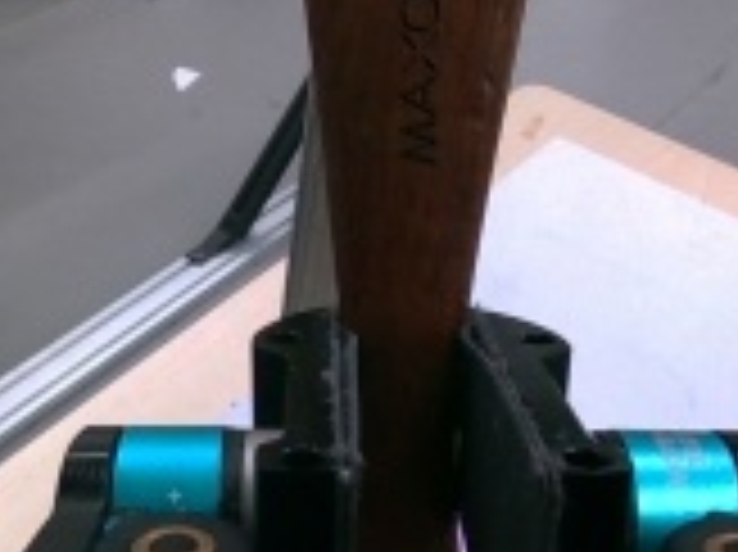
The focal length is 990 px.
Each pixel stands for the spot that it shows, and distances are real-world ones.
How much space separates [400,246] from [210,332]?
50.5 centimetres

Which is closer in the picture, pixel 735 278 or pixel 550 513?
pixel 550 513

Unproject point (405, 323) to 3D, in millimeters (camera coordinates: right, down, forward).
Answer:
(4, 5, 103)

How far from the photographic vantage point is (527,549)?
0.262 ft

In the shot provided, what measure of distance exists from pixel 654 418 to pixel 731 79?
2.068 m

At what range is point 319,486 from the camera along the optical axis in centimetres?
7.4

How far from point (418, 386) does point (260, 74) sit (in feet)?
6.789

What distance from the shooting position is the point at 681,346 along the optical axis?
639mm

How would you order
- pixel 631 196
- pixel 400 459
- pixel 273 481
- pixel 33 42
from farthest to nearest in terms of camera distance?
pixel 33 42 > pixel 631 196 > pixel 400 459 > pixel 273 481

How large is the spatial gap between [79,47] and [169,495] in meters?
2.164

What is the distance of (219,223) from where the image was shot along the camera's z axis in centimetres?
169.9

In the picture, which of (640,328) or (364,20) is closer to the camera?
(364,20)

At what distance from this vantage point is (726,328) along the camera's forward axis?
25.96 inches

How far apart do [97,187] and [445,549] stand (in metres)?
1.698

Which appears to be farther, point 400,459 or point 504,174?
point 504,174

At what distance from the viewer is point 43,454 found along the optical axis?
0.504 m

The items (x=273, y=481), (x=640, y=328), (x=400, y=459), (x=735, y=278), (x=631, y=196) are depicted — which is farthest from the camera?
(x=631, y=196)

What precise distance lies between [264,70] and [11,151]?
594 mm

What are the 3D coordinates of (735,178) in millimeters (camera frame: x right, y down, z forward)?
(300, -79, 835)

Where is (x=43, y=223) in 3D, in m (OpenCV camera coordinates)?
(-0.549, -0.087, 1.631)

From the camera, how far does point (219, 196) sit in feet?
5.768

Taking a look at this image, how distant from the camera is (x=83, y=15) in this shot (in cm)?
220.3

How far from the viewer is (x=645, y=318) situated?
65.4cm
